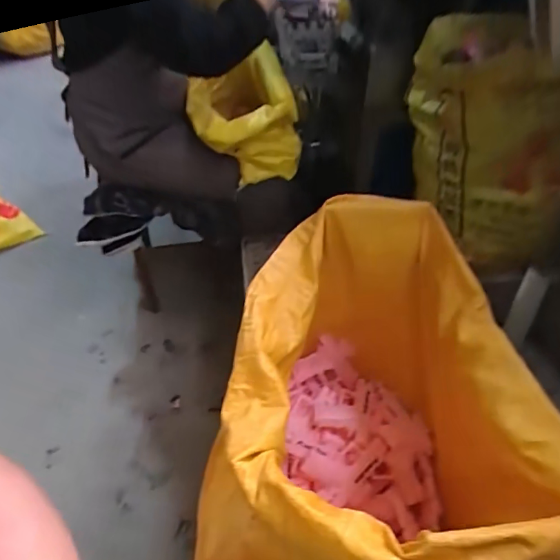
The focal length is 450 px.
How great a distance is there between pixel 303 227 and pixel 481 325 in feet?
0.948

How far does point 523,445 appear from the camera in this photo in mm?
509

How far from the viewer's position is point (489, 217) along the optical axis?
3.581 ft

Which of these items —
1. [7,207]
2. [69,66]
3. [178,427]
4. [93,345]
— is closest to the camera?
[69,66]

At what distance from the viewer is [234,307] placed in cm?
146.9

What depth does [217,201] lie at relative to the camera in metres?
1.202

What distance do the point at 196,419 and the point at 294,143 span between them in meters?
0.773

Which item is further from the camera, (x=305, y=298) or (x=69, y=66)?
(x=69, y=66)

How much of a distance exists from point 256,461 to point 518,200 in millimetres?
887

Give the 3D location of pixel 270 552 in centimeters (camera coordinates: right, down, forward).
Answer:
(-1.1, 30.7, 51.0)

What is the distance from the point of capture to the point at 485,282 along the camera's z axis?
1.249 meters

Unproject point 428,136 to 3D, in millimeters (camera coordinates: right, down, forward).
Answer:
(363, -351, 1108)

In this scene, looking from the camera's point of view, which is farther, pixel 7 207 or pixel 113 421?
pixel 7 207

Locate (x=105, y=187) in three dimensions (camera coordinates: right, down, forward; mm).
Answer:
(-450, -240, 1171)

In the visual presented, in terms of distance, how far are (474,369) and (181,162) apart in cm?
81.1

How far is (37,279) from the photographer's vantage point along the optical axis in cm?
157.0

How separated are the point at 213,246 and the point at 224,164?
289 mm

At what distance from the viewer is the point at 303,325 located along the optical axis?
659mm

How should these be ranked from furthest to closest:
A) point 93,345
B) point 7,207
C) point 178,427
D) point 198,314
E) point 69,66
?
point 7,207 > point 198,314 > point 93,345 > point 178,427 > point 69,66

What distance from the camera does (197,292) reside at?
1.481 meters

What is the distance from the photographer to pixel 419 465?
823 mm

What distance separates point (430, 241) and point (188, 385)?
0.844 m

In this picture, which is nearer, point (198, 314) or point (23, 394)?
point (23, 394)
